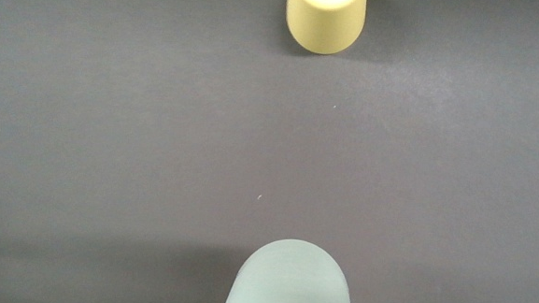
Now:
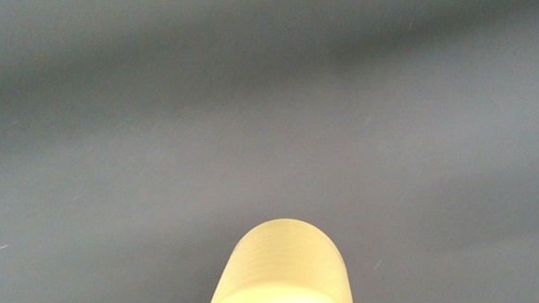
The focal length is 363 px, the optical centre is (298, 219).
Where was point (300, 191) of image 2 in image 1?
[205, 78]
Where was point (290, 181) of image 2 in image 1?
[197, 63]
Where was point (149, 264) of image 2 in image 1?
[2, 105]
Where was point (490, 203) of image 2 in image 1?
[405, 164]
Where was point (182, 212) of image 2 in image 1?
[63, 56]
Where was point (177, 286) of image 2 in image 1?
[26, 144]
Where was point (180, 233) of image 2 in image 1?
[52, 80]
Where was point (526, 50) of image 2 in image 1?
[486, 8]
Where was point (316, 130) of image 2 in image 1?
[244, 14]
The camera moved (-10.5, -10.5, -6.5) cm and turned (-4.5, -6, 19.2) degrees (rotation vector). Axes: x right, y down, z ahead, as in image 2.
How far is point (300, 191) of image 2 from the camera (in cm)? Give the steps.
In image 1: (205, 78)
Lens distortion: small
Without the rotation = (205, 78) rotated by (4.5, 6, -19.2) degrees = (196, 82)
Shift in y = 82 - 191 = -109 px
Pixels from centre = 82 - 219 = -137 px
Depth = (focal length * move down - pixels from centre * move ahead) / shift = (363 * (-10.5) - (-137) * (-6.5)) / (-109) = (-3811.5 - 890.5) / (-109) = -4702 / (-109) = 43.1 cm
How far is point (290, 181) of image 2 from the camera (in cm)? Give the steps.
In image 1: (197, 63)
Lens distortion: small
Without the rotation = (197, 63) rotated by (4.5, 6, -19.2) degrees = (184, 70)
Shift in y = 70 - 181 = -111 px
Pixels from centre = 70 - 219 = -149 px
Depth = (focal length * move down - pixels from centre * move ahead) / shift = (363 * (-10.5) - (-149) * (-6.5)) / (-111) = (-3811.5 - 968.5) / (-111) = -4780 / (-111) = 43.1 cm
